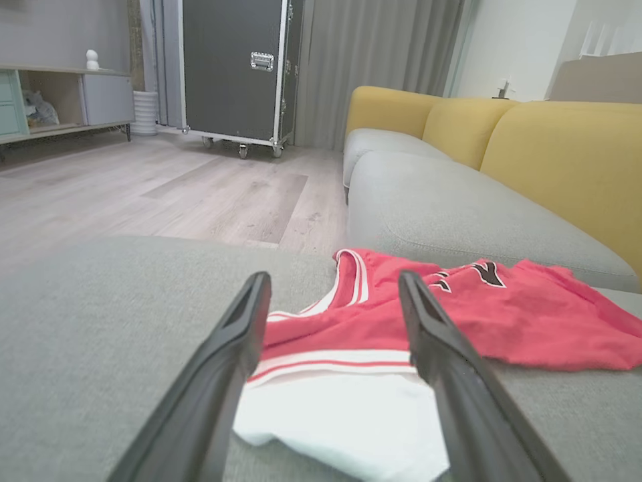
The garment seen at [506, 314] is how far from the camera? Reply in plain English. Roughly 0.282 m from the viewpoint.
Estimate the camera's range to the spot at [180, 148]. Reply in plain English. 2.623 m from the camera.
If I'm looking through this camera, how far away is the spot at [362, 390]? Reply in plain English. 0.205 m.
